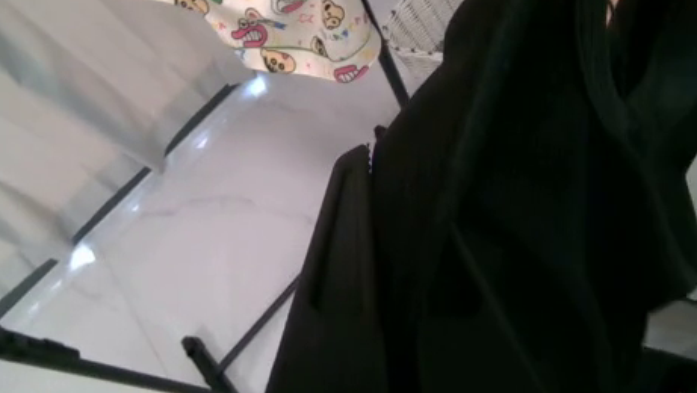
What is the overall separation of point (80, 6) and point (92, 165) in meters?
0.482

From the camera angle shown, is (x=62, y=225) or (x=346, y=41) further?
(x=62, y=225)

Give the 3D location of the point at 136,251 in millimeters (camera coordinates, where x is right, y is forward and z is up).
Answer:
(-630, 1446, -166)

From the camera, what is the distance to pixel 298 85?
152.7cm

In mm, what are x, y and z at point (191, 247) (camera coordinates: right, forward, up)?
(-444, 1381, -145)

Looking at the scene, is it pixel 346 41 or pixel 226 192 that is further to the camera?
pixel 226 192

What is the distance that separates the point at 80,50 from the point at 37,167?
0.367m

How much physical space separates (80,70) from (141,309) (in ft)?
2.235

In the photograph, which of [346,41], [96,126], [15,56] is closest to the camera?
[346,41]

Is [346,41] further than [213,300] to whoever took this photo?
No

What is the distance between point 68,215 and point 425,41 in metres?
1.217

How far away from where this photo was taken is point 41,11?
116.2 centimetres

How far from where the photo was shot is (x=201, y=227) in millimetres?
1401

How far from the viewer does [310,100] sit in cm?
147.9

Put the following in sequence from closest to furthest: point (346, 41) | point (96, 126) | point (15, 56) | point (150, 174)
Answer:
1. point (346, 41)
2. point (15, 56)
3. point (96, 126)
4. point (150, 174)

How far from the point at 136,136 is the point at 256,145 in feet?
1.218

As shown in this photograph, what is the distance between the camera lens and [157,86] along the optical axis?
1482mm

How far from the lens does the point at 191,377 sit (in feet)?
3.915

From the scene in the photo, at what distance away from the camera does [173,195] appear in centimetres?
149.9

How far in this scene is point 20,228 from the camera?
4.529 ft

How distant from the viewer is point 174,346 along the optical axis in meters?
1.252

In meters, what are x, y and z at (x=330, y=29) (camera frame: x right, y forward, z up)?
(-0.021, 0.585, 0.202)

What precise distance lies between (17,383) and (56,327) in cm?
17.3
